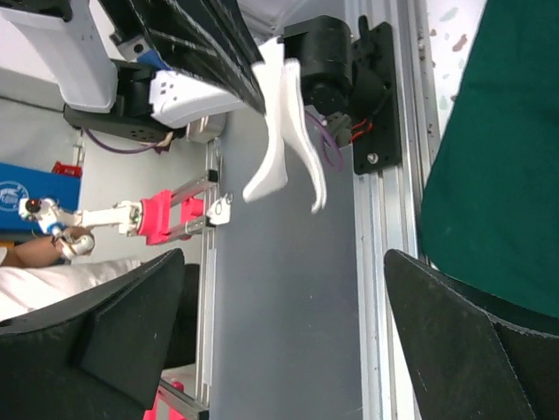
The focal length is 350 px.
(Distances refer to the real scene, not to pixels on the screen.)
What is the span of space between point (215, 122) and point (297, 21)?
29.3 cm

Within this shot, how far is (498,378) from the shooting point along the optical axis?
0.069m

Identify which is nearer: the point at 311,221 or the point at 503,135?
the point at 503,135

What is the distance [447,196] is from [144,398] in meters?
0.343

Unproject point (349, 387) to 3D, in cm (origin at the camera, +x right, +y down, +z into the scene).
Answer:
(9.0, 22.6, 43.6)

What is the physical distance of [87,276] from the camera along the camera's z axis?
0.908 meters

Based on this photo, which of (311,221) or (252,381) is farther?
(252,381)

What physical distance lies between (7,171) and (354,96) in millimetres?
1845

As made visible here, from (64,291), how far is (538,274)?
94.4cm

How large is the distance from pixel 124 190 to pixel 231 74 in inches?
77.35

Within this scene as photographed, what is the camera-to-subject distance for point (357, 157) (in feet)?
1.526

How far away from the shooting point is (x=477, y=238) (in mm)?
331

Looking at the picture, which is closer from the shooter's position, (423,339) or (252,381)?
(423,339)

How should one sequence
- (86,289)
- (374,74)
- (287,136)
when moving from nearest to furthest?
(287,136)
(374,74)
(86,289)

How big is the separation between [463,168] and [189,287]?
817 millimetres

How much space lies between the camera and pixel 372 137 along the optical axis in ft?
1.464

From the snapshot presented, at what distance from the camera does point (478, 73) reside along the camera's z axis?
34.9 cm

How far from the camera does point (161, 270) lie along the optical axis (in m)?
0.122

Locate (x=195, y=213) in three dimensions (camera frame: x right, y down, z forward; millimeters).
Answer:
(-206, 10, 863)

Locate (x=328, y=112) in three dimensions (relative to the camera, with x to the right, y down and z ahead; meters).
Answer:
(0.058, -0.115, 0.411)

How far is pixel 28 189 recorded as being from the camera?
169.2 cm

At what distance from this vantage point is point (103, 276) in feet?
3.034

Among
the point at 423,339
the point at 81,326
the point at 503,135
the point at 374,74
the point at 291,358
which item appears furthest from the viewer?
the point at 291,358
